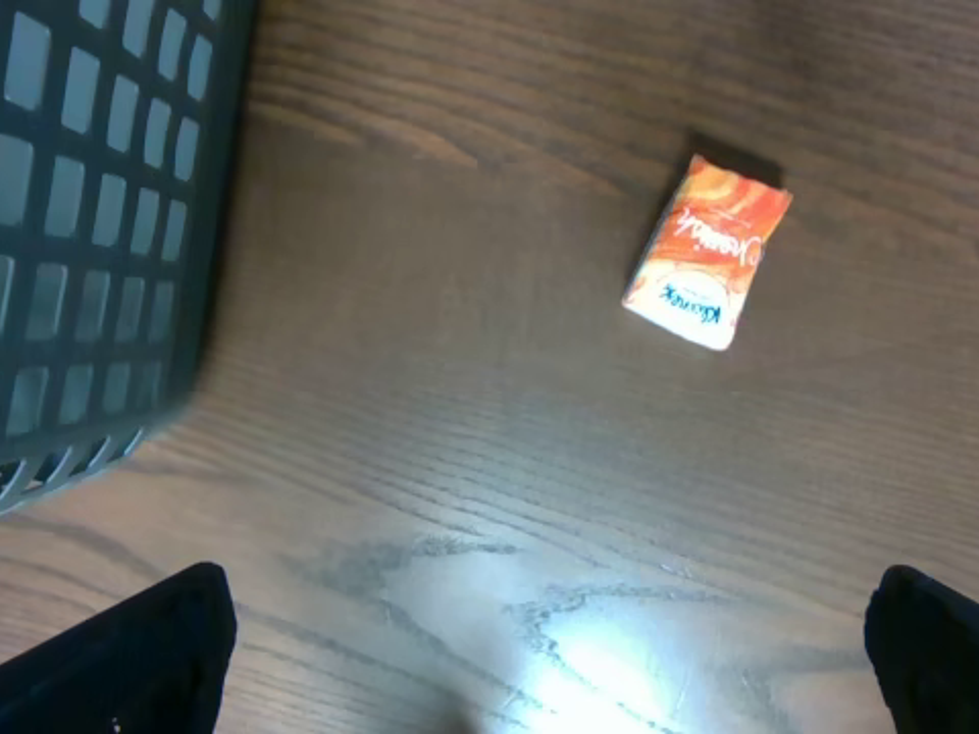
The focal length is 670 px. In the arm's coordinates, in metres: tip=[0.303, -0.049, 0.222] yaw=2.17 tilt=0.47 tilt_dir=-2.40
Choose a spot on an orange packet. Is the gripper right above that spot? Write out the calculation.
Orange packet: pixel (727, 211)
Going straight down, the gripper lands at: (579, 439)
Offset right in the picture ≈ 0.063 m
Offset up in the picture ≈ 0.103 m
Picture right, in the arm's axes = (cos(yaw), sin(yaw)) = (cos(2.17), sin(2.17)) = (-0.564, 0.826)
Picture up, in the arm's axes = (-sin(yaw), cos(yaw)) = (-0.826, -0.564)
Move = offset right × picture right + offset up × picture up = 0.063 × (-0.564, 0.826) + 0.103 × (-0.826, -0.564) = (-0.121, -0.006) m
Goal = tip + move = (0.303, -0.049) + (-0.121, -0.006) = (0.182, -0.055) m
Length of the move = √((-0.121)² + (-0.006)²) = 0.121 m
Lined up (within 0.02 m)? 0.121 ≥ 0.02, so no
